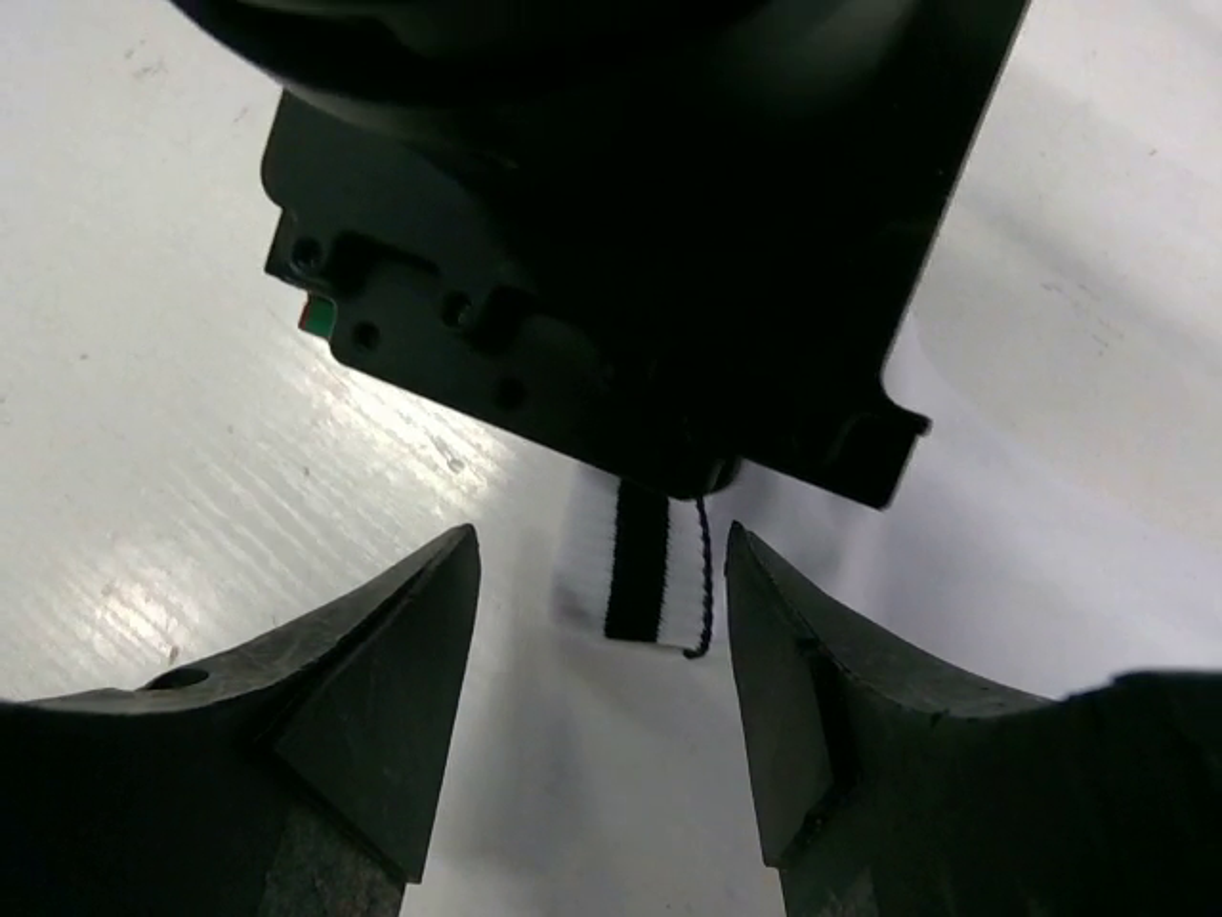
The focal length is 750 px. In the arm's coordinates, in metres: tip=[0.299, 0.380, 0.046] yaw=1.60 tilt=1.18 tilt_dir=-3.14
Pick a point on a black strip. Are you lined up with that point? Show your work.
Black strip: pixel (642, 511)
Going straight down, the gripper lands at: (599, 547)
Gap right in the picture ~ 0.011 m
Gap up in the picture ~ 0.015 m
Picture right, in the arm's axes = (cos(yaw), sin(yaw)) = (cos(1.60), sin(1.60)) = (-0.029, 1.000)
Picture up, in the arm's axes = (-sin(yaw), cos(yaw)) = (-1.000, -0.029)
Move = gap right * picture right + gap up * picture up = 0.011 * (-0.029, 1.000) + 0.015 * (-1.000, -0.029) = (-0.015, 0.011) m
New position = tip + move = (0.299, 0.380) + (-0.015, 0.011) = (0.284, 0.391) m
Distance to move = sqrt((-0.015)**2 + 0.011**2) = 0.019 m
Lined up (within 0.02 m)? 0.019 < 0.02, so yes
